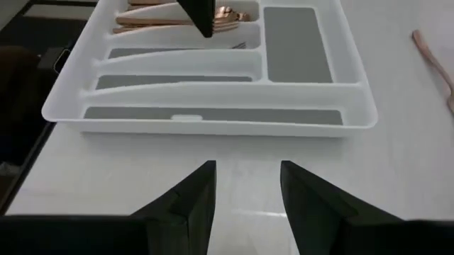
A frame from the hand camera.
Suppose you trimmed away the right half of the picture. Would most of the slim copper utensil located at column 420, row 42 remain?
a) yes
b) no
b
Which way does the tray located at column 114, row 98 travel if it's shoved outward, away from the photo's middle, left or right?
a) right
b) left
b
